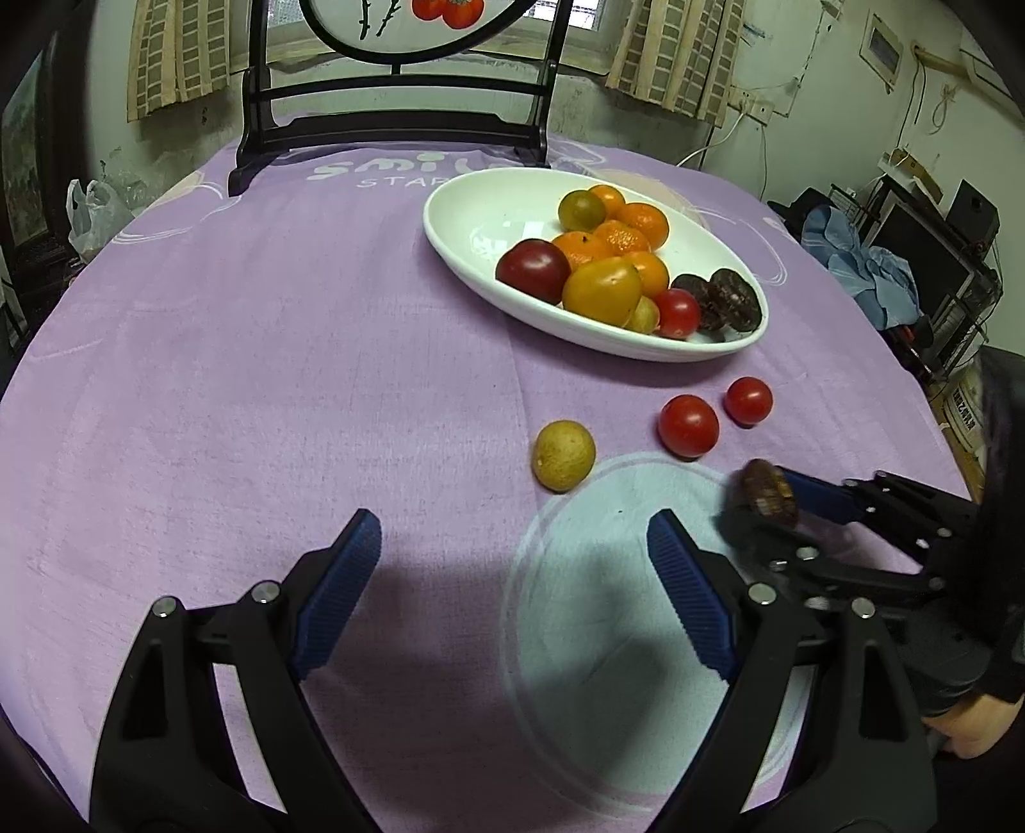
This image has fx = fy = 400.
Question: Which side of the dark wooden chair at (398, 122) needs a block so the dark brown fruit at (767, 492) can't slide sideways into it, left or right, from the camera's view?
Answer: right

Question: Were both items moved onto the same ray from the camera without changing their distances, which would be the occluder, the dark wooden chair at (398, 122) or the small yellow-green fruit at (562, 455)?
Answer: the small yellow-green fruit

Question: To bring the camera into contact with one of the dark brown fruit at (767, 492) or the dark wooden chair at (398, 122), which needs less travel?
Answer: the dark brown fruit

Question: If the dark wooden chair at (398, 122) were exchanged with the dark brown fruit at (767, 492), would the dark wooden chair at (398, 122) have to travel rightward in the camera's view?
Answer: yes

